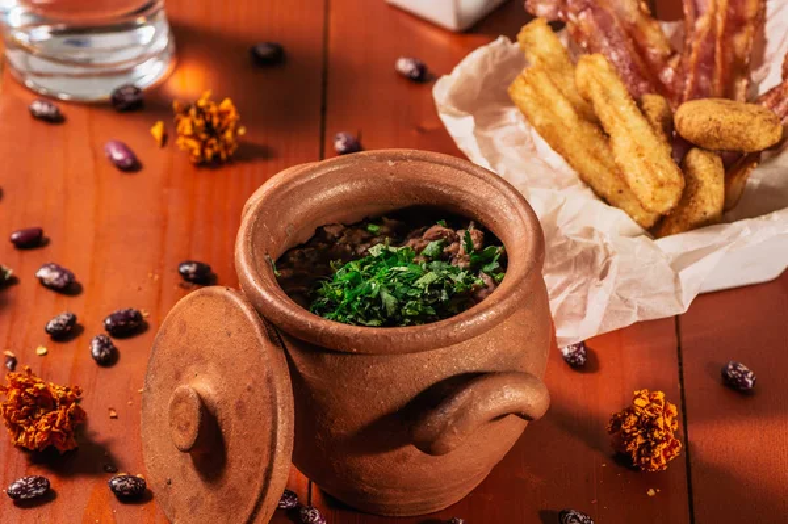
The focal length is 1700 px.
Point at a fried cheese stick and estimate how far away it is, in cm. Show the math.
Position in the image: (575, 141)
Edge pixels: (520, 74), (649, 226)
Size in pixels = √((649 - 520)² + (226 - 74)²) = 199 px
Actual size ≈ 9.1 cm
Depth = focal length · actual size / size in pixels = 1700 · 9.1 / 199 = 77.7 cm
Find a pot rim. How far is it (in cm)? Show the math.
Position in the image: (388, 336)
Edge pixels: (238, 271), (540, 265)
Size in pixels = √((540 - 238)² + (271 - 265)²) = 302 px
Actual size ≈ 10.6 cm
Depth = focal length · actual size / size in pixels = 1700 · 10.6 / 302 = 59.7 cm
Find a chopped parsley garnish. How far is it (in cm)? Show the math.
Position in the image: (403, 285)
Edge pixels: (311, 302), (501, 269)
Size in pixels = √((501 - 311)² + (302 - 269)²) = 193 px
Actual size ≈ 7.0 cm
Depth = focal length · actual size / size in pixels = 1700 · 7.0 / 193 = 61.7 cm
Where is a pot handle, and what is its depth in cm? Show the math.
Position in the image: (480, 409)
Edge pixels: (413, 437), (543, 382)
Size in pixels = √((543 - 413)² + (437 - 382)²) = 141 px
Actual size ≈ 4.9 cm
Depth = focal length · actual size / size in pixels = 1700 · 4.9 / 141 = 59.1 cm
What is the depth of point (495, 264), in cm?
63.5
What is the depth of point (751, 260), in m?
0.753
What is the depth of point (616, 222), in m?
0.755
